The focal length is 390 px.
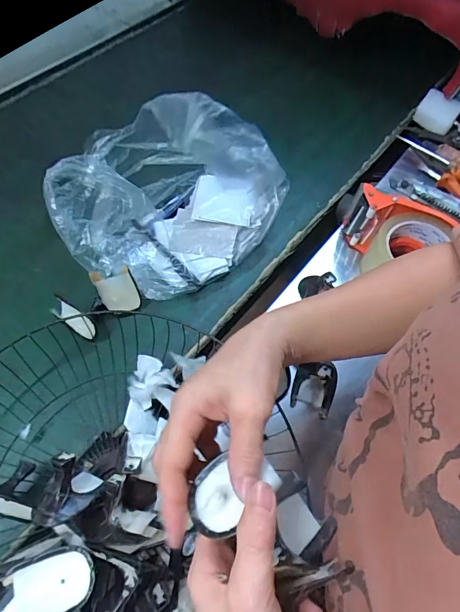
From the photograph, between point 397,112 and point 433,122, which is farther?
point 397,112

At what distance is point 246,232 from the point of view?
552 mm

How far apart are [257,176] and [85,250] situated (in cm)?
25.3

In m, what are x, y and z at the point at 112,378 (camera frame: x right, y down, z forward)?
(-0.132, 0.081, 0.439)

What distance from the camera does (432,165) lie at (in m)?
0.647

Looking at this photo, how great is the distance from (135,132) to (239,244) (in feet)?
0.686

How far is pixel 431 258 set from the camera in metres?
0.339

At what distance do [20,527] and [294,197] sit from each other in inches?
20.81

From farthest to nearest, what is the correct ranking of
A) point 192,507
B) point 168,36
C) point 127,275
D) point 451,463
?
point 168,36 > point 127,275 > point 192,507 > point 451,463

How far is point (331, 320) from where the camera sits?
12.21 inches

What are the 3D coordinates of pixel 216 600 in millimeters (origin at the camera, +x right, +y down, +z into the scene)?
(-8, 177, 235)

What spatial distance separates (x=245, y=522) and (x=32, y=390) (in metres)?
0.299

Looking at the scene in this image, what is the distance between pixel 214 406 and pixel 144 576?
0.535 ft

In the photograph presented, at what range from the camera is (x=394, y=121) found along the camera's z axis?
33.79 inches

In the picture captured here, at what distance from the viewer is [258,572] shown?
214 millimetres

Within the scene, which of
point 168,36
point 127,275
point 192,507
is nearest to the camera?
point 192,507

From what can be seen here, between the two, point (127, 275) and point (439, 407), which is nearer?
point (439, 407)

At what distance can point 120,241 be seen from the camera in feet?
1.730

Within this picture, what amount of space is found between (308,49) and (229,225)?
1.595 ft

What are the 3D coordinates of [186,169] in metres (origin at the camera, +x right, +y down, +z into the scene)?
(-0.066, -0.209, 0.600)

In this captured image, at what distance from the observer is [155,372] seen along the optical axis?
16.60 inches

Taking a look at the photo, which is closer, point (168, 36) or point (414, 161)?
point (414, 161)

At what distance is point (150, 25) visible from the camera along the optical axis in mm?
746
